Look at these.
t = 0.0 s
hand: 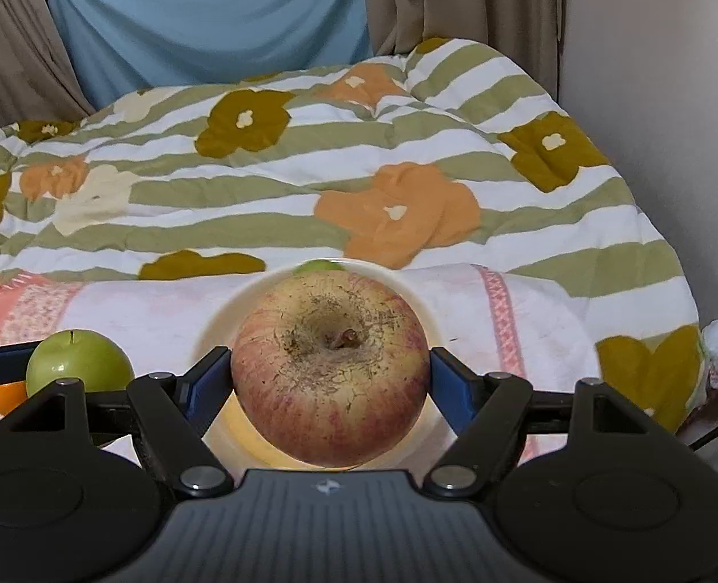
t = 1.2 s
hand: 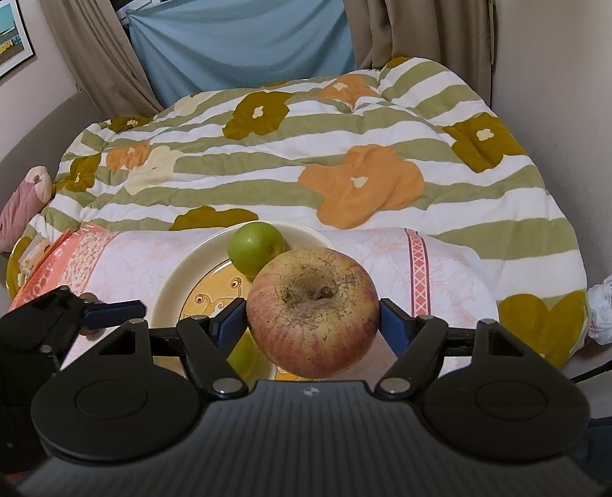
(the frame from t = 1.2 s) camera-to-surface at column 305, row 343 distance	106 mm
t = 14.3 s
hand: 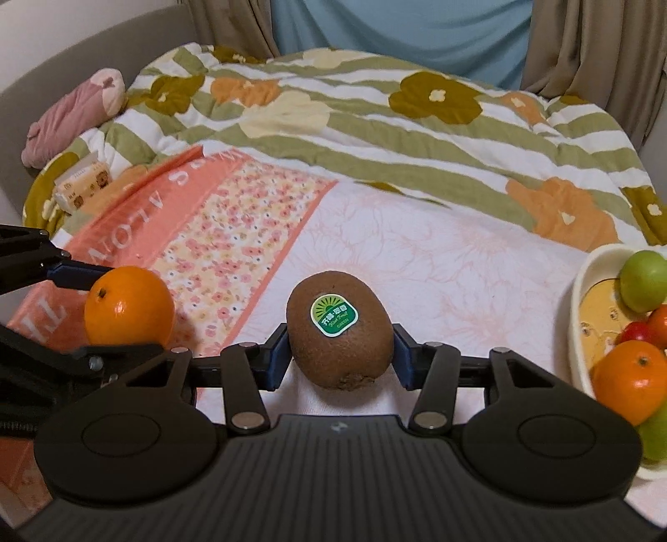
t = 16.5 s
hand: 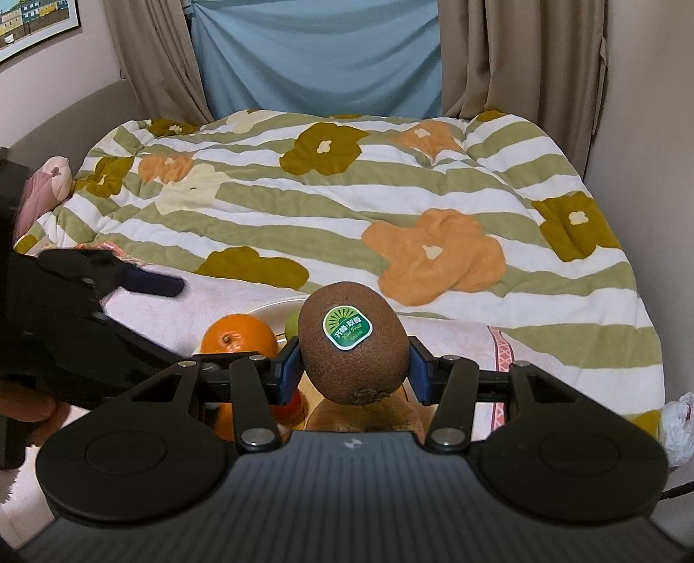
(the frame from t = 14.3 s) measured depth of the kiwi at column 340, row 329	117 mm
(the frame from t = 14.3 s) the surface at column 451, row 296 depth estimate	207 mm
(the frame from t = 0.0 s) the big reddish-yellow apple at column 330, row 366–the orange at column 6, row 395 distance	371 mm
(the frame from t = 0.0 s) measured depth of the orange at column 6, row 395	288 mm
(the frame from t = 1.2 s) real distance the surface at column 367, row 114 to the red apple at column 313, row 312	729 mm
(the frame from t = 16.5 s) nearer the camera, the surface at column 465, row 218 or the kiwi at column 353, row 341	the kiwi at column 353, row 341
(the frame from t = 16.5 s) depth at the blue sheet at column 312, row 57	1195 mm
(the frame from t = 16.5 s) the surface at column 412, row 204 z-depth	695 mm
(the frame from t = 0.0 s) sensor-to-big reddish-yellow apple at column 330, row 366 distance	116 mm
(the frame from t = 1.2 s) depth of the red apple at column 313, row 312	113 mm
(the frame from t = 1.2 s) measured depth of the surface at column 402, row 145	638 mm
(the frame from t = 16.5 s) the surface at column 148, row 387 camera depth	69 mm
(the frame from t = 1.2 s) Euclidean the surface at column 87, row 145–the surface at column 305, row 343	1497 mm
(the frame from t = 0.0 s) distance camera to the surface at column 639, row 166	882 mm
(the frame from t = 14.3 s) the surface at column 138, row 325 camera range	134 mm
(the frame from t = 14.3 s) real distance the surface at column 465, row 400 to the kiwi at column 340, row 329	99 mm
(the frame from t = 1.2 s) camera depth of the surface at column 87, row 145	1023 mm
